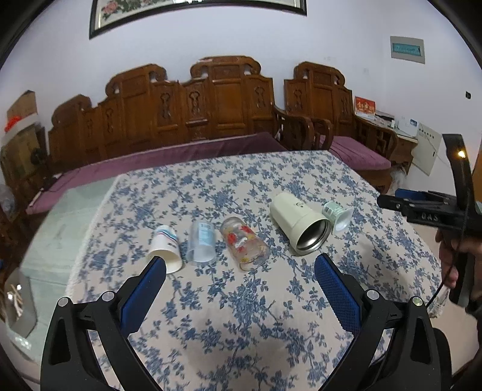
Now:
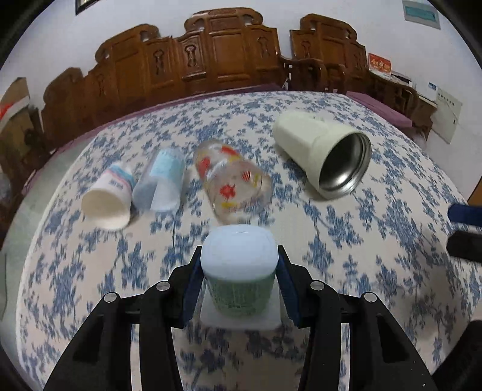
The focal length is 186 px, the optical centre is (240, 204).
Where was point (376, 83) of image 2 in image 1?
[360, 126]
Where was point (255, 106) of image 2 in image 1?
[254, 171]
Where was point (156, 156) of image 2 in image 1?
[198, 228]
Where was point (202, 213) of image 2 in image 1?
[228, 264]
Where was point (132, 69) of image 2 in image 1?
[139, 109]
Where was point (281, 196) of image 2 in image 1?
[274, 253]
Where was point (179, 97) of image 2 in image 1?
[182, 142]
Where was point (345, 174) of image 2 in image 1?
[314, 239]
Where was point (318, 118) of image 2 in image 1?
[299, 202]
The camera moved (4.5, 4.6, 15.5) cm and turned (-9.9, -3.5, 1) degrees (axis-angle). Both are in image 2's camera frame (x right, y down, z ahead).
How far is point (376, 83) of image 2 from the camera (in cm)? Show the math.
Same point in image 1: (360, 126)
Lens distortion: too large to triangulate
Depth by eye: about 92.8 cm
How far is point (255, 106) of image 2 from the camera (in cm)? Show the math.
Same point in image 1: (254, 171)
Lens distortion: too large to triangulate
Depth by eye: about 45.8 cm
